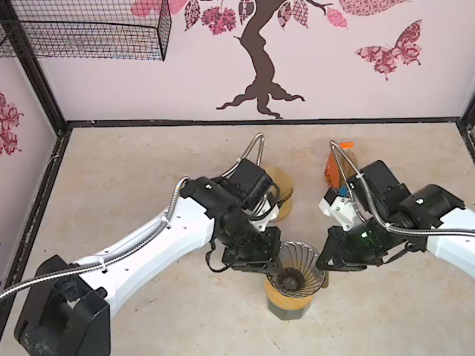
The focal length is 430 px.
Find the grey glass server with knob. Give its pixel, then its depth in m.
(287, 314), 0.859 m
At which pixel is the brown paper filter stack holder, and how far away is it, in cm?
(337, 171), 101.3 cm
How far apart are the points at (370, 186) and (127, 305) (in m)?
0.562
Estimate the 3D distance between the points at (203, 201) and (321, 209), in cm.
27.5
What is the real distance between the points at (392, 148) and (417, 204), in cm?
64.1
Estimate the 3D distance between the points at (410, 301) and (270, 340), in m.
0.310
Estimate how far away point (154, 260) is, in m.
0.507
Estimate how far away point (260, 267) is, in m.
0.721
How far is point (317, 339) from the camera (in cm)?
85.8
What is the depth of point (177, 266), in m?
0.952
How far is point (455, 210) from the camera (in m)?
0.560
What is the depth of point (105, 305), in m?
0.433
